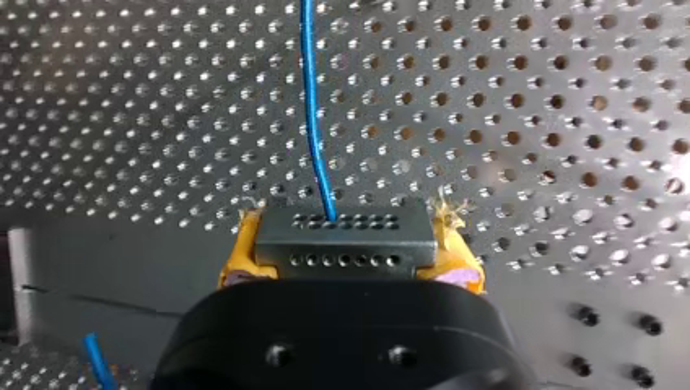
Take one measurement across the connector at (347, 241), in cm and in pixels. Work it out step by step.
True span: about 4.3 cm
Endpoints: (253, 248), (433, 236)
Span in pixels = sqrt((433 - 253)^2 + (248 - 236)^2) = 180 px
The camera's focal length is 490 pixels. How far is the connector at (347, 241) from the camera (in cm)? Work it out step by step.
Distance = focal length * true span / span in pixels = 490 * 4.3 / 180 = 11.7 cm
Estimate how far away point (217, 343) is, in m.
0.075
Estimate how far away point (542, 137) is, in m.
0.264
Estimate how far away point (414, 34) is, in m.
0.274
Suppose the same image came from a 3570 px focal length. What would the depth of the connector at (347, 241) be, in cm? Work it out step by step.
Distance = focal length * true span / span in pixels = 3570 * 4.3 / 180 = 85.3 cm
